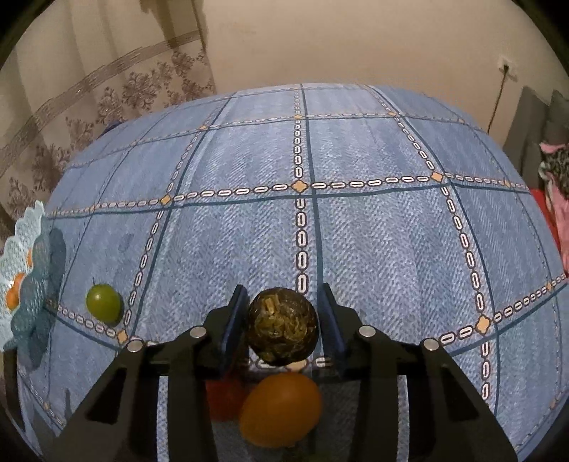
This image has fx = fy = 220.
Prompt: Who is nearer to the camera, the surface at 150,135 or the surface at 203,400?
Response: the surface at 203,400

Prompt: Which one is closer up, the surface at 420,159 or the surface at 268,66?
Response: the surface at 420,159

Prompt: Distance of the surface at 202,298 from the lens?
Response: 13.2 cm

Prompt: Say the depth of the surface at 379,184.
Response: 16.6 cm

